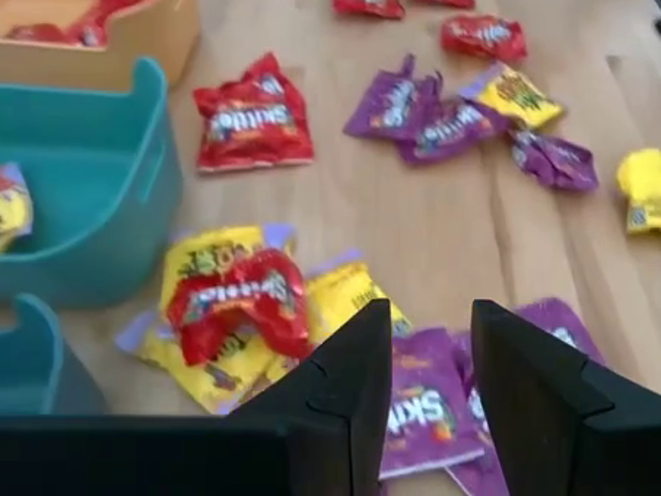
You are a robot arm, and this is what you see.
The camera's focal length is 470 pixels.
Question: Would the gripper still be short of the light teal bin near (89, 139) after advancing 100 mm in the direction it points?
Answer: Yes.

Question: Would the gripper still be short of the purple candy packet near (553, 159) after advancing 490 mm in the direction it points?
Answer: No.

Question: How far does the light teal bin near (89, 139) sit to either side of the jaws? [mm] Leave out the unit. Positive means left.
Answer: +222

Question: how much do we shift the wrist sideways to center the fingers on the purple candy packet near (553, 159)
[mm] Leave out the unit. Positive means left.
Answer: -104

